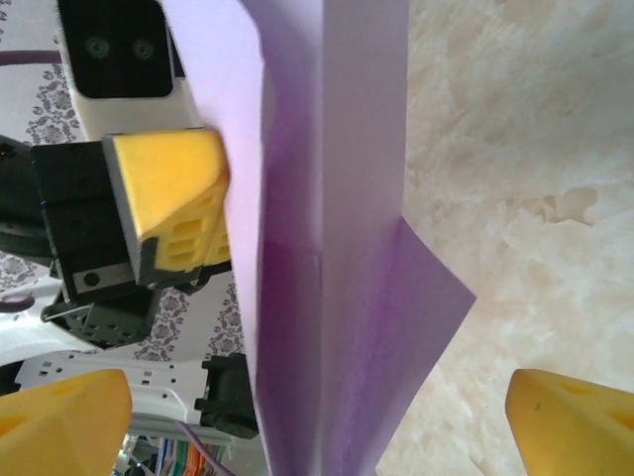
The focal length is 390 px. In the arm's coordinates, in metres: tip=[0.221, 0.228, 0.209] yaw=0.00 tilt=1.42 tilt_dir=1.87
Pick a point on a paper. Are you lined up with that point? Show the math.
Paper: at (362, 309)
Spot straight below the gripper: (328, 391)
Error right in the image ≈ 0.012 m
Error up in the image ≈ 0.018 m
Image right, in the arm's axes = (cos(yaw), sin(yaw)) = (cos(0.00), sin(0.00)) = (1.000, 0.000)
Image up, in the arm's axes = (-sin(yaw), cos(yaw)) = (0.000, 1.000)
Move = error right × image right + error up × image up = 0.012 × (1.000, 0.000) + 0.018 × (0.000, 1.000) = (0.012, 0.018) m
Goal = tip + move = (0.221, 0.228) + (0.012, 0.018) = (0.233, 0.246) m
Length of the move = √(0.012² + 0.018²) = 0.022 m
Lined up (within 0.02 m)? 0.022 ≥ 0.02, so no
